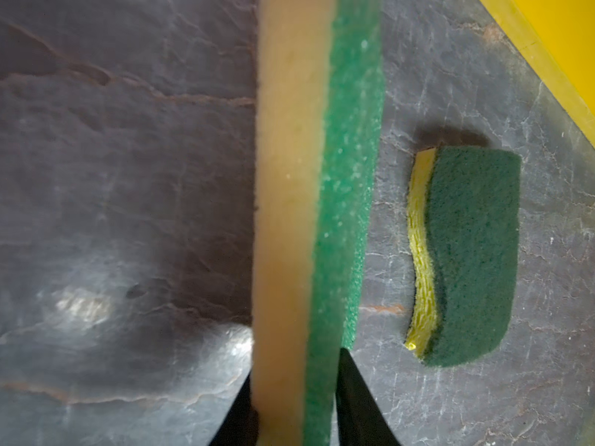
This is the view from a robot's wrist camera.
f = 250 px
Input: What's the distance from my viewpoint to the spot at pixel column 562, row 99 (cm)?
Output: 18.2
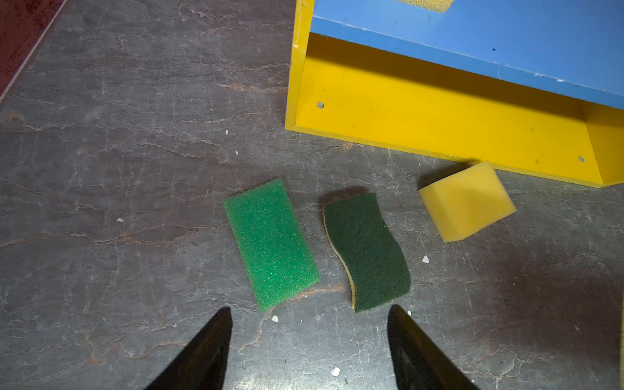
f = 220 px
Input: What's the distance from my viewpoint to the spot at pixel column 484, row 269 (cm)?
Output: 28.3
